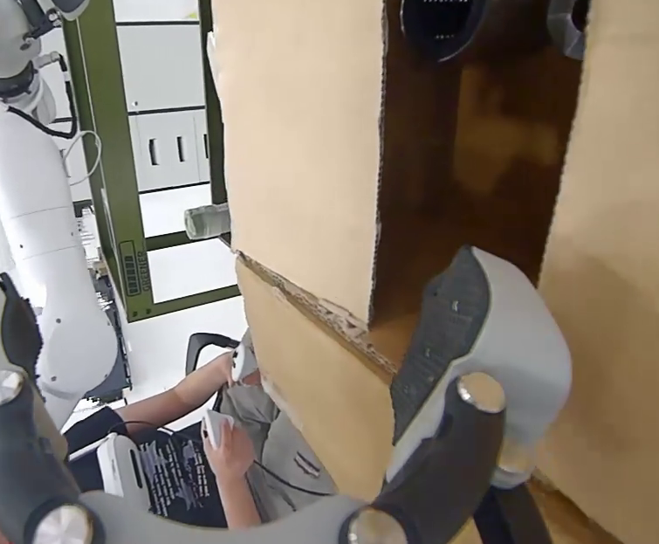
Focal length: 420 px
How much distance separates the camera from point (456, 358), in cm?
Roughly 8.9 cm

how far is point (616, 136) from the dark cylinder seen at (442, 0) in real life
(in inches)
Roughly 6.4 in

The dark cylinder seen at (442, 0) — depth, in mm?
Roughly 216 mm

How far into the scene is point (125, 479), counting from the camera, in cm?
Roughly 69.6 cm

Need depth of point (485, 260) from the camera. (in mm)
Roughly 101 mm

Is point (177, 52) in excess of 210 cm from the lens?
No

